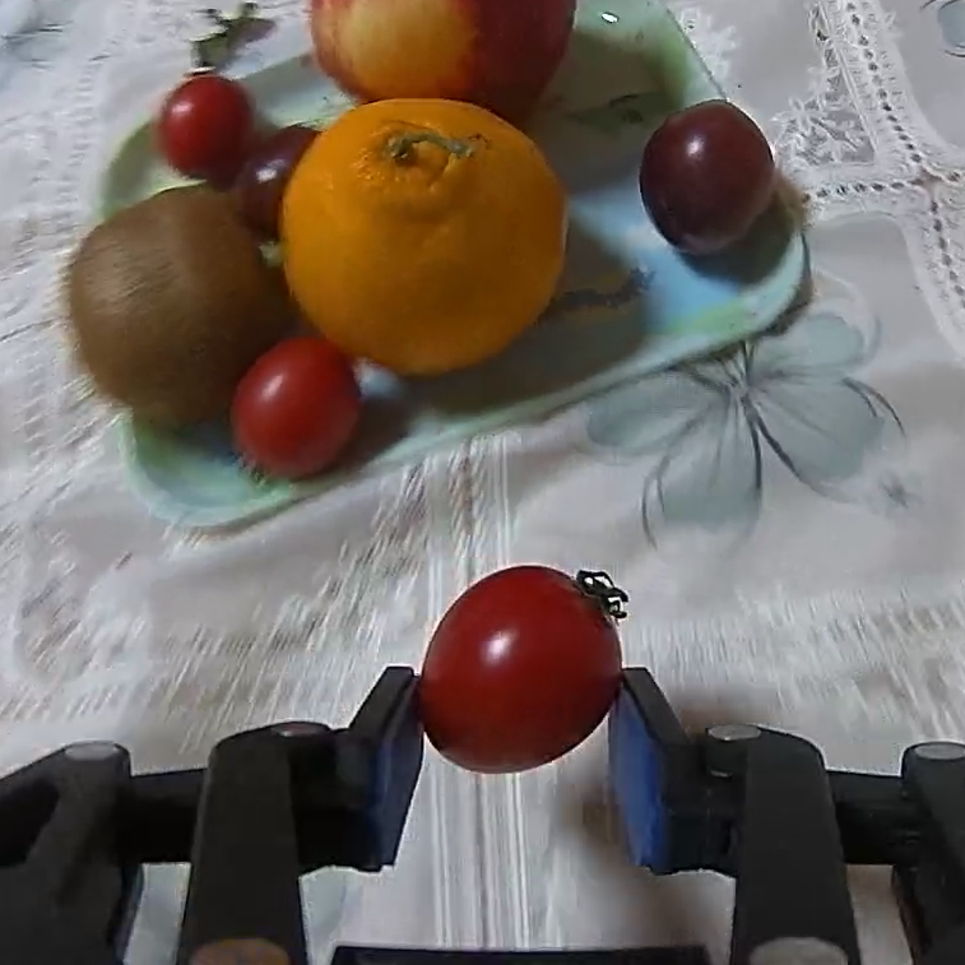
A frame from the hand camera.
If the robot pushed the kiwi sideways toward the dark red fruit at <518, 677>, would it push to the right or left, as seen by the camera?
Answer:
right
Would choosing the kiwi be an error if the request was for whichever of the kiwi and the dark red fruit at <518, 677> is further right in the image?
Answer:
yes
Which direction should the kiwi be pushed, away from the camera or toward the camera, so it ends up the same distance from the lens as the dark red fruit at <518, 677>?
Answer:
toward the camera
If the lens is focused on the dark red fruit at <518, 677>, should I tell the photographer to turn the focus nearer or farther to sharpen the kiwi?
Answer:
farther
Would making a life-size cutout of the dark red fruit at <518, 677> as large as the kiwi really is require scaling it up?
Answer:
yes
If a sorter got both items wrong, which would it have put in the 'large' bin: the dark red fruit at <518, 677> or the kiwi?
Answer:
the dark red fruit
